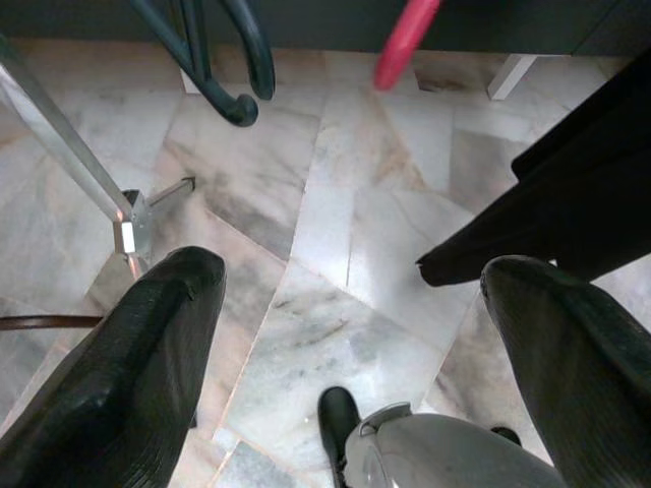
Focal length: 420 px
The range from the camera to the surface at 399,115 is 94.4 cm.
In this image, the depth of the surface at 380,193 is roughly 86.6 cm.
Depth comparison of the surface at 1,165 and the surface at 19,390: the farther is the surface at 1,165.
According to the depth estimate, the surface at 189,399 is 7.8 cm from the camera.
